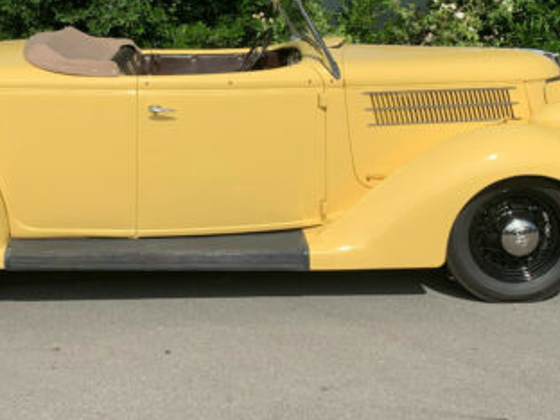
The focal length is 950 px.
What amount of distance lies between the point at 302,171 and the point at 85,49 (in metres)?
1.32

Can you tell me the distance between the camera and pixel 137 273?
5.13 metres

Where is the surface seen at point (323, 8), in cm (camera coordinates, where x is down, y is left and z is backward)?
(-226, -49, -1064)

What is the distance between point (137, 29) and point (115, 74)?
409cm

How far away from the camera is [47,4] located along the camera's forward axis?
27.4 feet

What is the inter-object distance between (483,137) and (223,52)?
1.64 metres

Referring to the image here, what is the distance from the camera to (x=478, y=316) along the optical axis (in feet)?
15.2

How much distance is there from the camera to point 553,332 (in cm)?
445

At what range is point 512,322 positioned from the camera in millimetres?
4558

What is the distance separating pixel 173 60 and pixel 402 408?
8.33 ft

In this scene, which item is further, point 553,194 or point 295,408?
point 553,194

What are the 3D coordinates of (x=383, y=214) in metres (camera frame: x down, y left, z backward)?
(0.02, -0.48, -4.55)

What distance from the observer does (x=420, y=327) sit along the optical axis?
4.45 meters

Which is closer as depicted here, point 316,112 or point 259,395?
point 259,395

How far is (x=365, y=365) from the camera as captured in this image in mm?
4014

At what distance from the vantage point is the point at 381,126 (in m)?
4.79

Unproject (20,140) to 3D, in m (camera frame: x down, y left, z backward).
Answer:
(-0.33, 1.23, -4.40)

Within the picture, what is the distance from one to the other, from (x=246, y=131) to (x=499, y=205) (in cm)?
126

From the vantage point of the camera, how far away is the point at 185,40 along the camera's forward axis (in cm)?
851

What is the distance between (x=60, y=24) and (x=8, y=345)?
4.93 metres
